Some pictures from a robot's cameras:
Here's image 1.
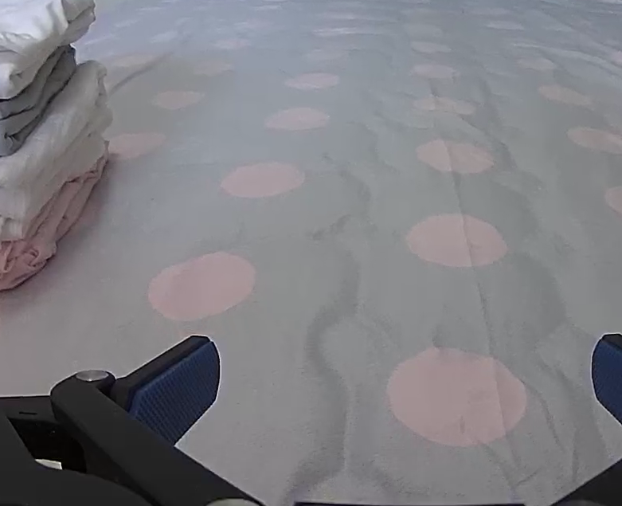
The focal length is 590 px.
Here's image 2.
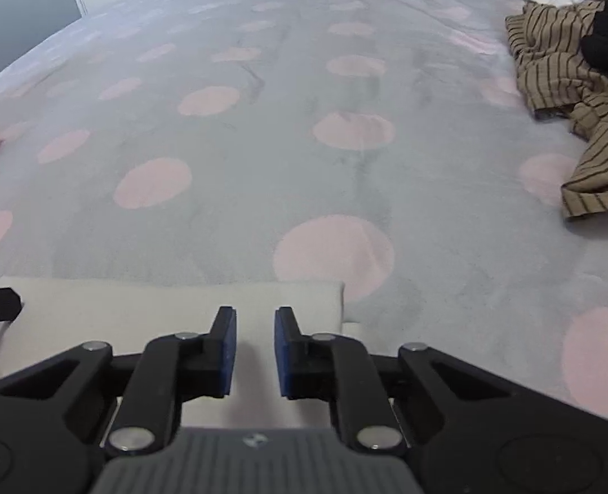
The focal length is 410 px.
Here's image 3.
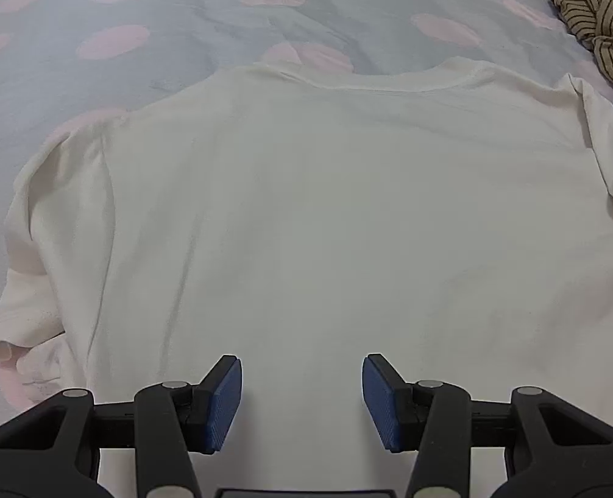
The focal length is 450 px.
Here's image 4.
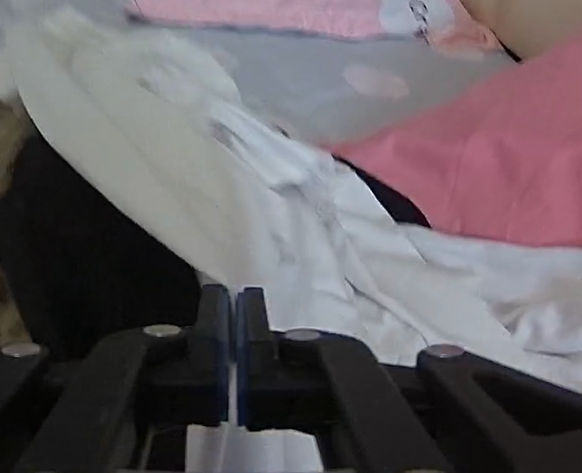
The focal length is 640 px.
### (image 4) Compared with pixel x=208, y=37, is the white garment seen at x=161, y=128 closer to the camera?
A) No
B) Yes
B)

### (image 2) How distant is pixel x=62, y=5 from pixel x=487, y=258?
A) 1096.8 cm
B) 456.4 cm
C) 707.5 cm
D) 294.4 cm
D)

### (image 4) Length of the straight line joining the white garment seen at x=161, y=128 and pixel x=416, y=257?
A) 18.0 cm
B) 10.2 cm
A)

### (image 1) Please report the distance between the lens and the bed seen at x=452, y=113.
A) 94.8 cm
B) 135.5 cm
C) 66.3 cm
C)

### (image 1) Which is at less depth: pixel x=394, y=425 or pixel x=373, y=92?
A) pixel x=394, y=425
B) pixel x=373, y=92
A)

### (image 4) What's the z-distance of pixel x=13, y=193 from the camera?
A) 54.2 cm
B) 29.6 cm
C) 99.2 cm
B)

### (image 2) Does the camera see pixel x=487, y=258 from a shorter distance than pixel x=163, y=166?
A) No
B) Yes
B)

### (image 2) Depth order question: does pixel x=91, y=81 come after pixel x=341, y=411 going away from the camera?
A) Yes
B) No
A)

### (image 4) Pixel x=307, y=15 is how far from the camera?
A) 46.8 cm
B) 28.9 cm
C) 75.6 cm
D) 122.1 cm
C)

